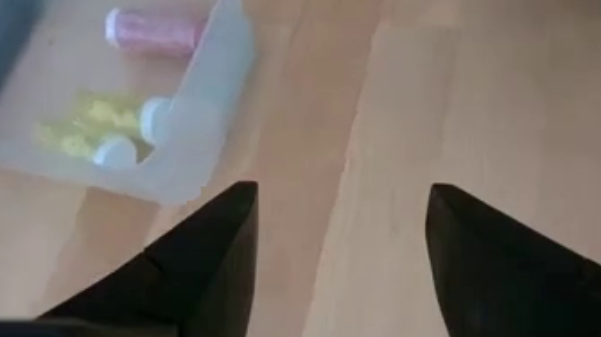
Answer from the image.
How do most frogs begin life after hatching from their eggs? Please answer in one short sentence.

Most frogs begin life as tadpoles that live in water.

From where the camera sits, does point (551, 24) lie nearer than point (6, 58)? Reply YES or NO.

YES.

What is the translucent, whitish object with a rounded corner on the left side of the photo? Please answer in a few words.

A plastic bin or tray

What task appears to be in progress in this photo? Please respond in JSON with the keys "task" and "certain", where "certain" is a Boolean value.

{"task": "picking up or sorting small capped containers", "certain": false}

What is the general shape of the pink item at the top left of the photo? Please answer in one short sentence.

The pink item is roughly cylindrical.

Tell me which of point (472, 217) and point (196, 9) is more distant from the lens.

Point (196, 9).

